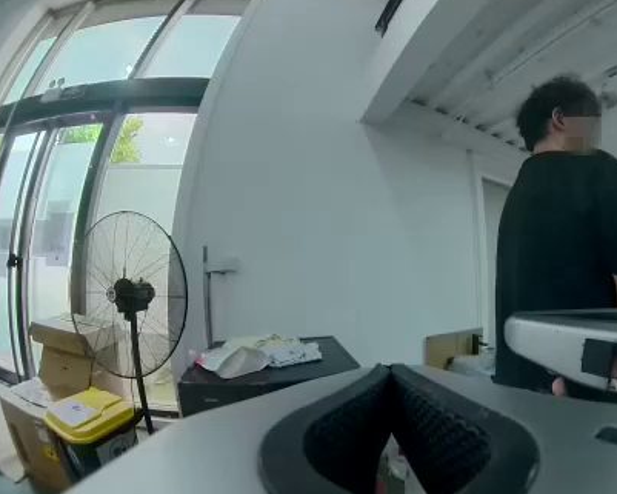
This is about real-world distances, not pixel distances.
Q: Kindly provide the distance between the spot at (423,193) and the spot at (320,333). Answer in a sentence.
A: They're about 1.34 m apart.
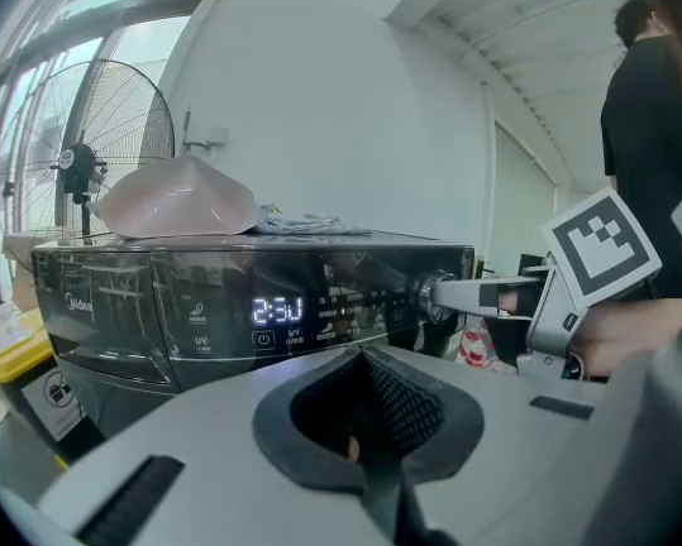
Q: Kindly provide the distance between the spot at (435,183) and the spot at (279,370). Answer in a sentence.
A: They're about 1.37 m apart.
